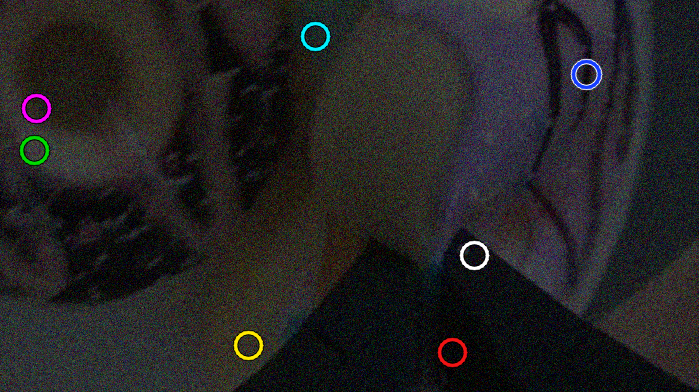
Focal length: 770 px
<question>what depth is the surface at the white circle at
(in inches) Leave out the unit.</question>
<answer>3.7</answer>
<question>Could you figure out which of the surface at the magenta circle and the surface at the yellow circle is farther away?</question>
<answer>surface at the yellow circle</answer>
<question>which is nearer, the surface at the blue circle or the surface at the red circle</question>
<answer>surface at the red circle</answer>
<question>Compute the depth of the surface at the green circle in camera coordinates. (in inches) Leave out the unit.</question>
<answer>4.7</answer>
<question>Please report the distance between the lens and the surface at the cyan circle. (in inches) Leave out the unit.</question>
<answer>5.3</answer>
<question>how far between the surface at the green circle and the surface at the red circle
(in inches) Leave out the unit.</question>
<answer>3.0</answer>
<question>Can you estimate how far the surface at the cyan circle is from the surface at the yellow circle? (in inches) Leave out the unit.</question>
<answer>2.4</answer>
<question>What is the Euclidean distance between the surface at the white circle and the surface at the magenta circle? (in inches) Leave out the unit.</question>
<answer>2.9</answer>
